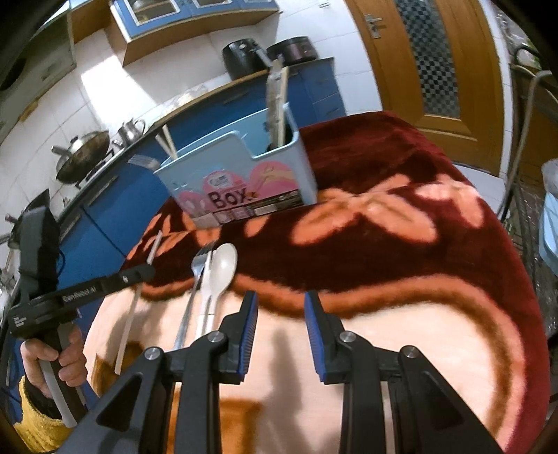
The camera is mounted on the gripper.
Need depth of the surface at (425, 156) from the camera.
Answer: approx. 219 mm
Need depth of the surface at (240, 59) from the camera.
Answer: approx. 865 mm
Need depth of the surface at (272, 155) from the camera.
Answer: approx. 209 mm
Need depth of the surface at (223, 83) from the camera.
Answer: approx. 1130 mm
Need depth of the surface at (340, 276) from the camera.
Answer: approx. 161 mm
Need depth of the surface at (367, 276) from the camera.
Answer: approx. 151 mm
